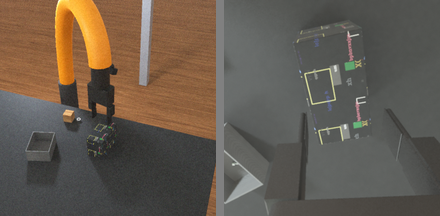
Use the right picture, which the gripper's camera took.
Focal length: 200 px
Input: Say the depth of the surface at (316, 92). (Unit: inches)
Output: 8 in
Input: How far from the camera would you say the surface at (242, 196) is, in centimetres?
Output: 40 cm
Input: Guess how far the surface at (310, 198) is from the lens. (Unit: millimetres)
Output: 411 mm
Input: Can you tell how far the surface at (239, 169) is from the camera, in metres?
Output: 0.36 m
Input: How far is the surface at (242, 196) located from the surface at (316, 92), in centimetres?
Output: 32 cm
